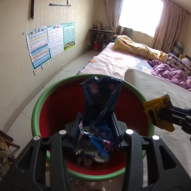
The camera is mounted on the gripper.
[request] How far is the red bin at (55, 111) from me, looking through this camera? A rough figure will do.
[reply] about 21 cm
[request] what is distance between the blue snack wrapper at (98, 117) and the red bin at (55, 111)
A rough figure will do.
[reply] about 15 cm
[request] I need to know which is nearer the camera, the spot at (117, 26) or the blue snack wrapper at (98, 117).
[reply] the blue snack wrapper at (98, 117)
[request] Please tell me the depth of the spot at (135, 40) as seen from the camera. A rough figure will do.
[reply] about 220 cm
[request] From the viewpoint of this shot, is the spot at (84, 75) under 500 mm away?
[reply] yep
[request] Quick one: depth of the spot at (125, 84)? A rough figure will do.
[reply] about 22 cm
